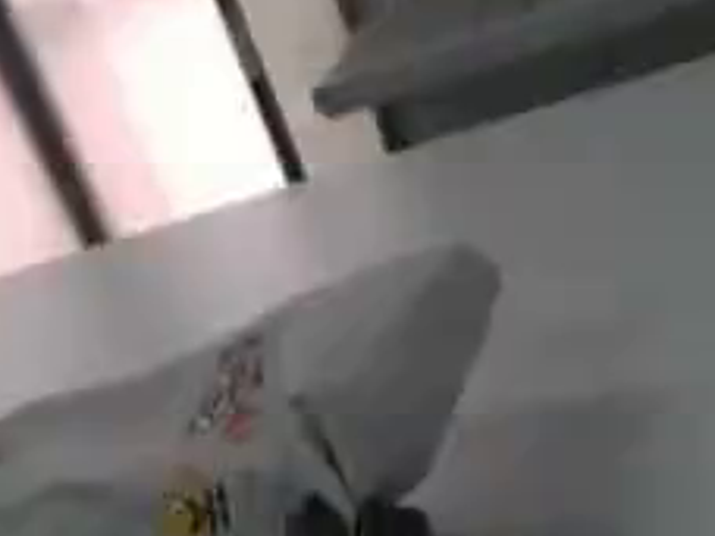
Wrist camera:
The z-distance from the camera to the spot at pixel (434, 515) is 0.269 metres.
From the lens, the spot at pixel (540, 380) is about 0.309 metres away.
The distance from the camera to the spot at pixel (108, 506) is 0.308 metres.
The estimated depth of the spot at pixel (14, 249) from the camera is 2.067 metres.
